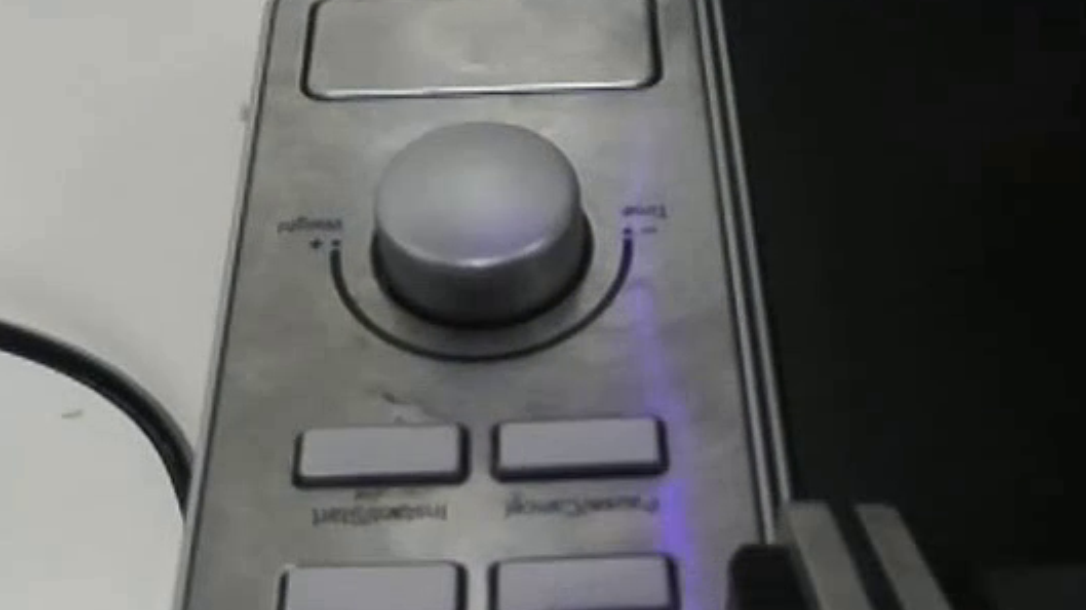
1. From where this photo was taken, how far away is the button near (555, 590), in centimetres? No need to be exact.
It's about 18 centimetres away.
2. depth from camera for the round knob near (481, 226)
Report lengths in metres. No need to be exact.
About 0.20 metres.
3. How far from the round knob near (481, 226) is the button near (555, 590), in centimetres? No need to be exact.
Best guess: 6 centimetres.
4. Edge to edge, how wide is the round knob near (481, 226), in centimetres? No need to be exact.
3 centimetres, roughly.
